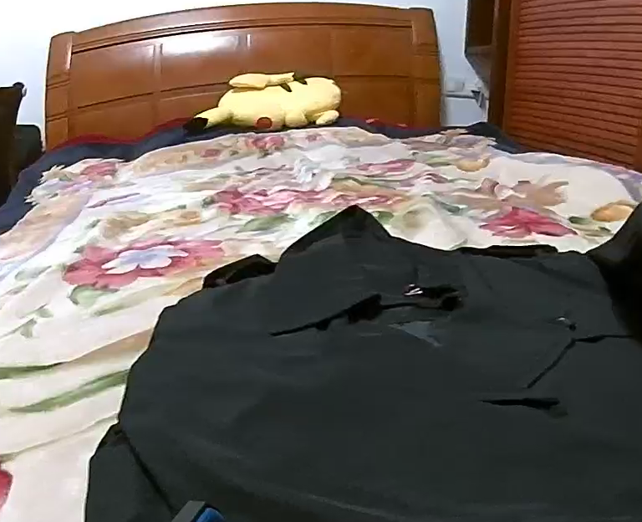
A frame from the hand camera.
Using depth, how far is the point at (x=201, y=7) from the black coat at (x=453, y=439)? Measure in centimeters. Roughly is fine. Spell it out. One hundred eighty-five centimetres.
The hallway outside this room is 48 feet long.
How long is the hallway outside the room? The hallway is 48 feet long.
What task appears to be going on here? It looks like a garment laid out on the bed is being handled, perhaps to fold it.
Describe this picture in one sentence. A dark garment lies spread out on a bed with a floral cover, with a yellow plush toy resting near the headboard.
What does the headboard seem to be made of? It seems to be made of polished brown wood.
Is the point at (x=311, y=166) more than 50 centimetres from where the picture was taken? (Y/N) Y.
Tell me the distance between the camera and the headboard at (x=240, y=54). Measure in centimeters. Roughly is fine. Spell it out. One hundred seventy-one centimetres.
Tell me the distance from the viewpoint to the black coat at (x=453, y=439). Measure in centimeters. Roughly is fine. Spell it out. Twenty-six centimetres.
